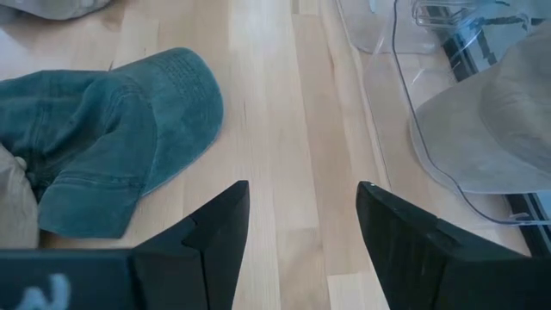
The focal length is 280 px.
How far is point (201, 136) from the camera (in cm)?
31.1
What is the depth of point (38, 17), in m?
0.360
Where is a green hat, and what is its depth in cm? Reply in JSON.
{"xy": [106, 130], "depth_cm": 27.4}
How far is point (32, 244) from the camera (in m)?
0.232
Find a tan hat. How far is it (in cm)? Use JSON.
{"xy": [485, 120], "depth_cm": 28.8}
